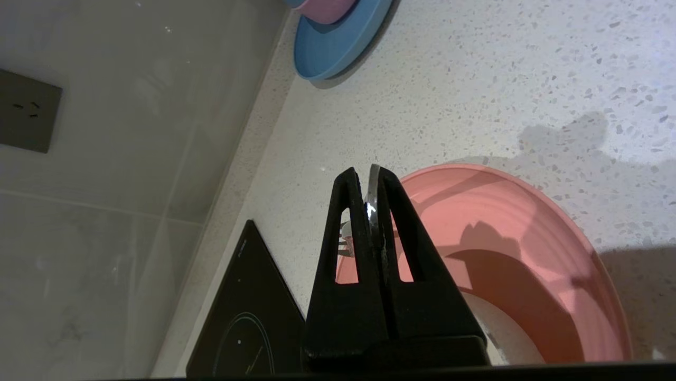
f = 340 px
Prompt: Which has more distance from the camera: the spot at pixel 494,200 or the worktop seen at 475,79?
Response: worktop seen at 475,79

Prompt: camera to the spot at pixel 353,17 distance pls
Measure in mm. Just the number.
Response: 400

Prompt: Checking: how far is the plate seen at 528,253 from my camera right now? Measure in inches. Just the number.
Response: 7.3

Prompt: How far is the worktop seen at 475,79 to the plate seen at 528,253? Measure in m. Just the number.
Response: 0.135

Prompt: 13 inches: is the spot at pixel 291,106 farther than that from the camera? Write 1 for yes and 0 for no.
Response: 1

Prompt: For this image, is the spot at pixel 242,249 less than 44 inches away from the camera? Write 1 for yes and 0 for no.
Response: 1

